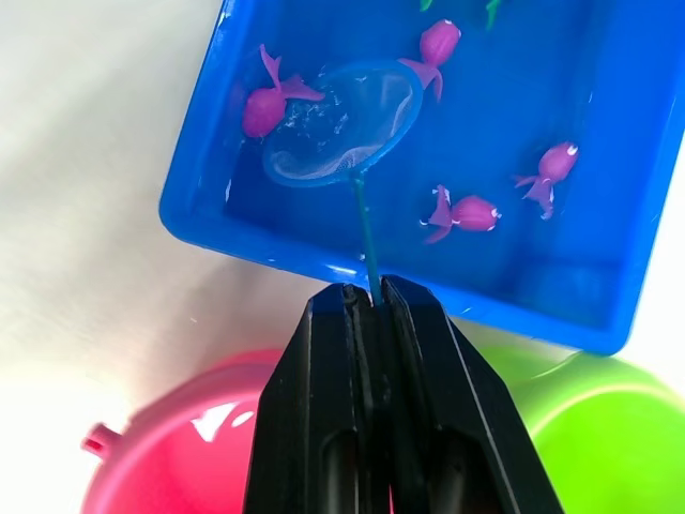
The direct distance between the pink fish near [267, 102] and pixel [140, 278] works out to 4.0 in.
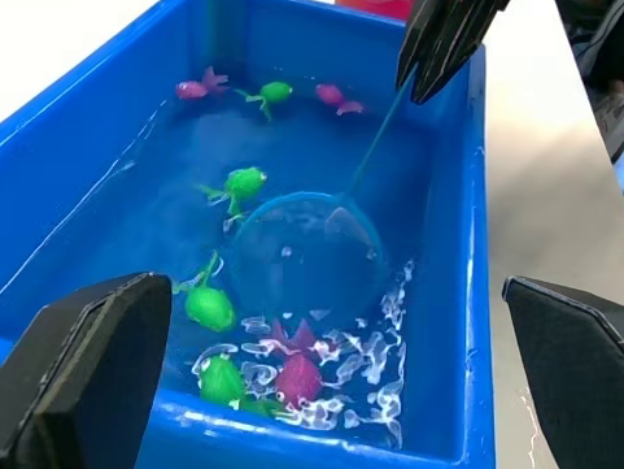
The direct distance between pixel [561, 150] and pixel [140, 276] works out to 16.4 in.
